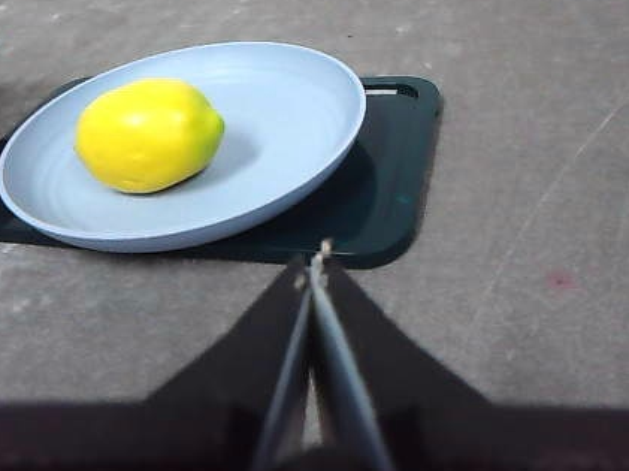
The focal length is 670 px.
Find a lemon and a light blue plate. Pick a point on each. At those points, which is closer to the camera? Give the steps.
Lemon: at (148, 133), depth ≈ 33.1 cm
Light blue plate: at (292, 106), depth ≈ 40.6 cm
Compare the depths: 33.1 < 40.6
Closer: lemon
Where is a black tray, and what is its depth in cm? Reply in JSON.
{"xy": [365, 208], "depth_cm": 33.1}
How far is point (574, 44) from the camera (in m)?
0.447
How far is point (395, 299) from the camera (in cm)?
28.6
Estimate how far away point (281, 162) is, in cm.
36.6
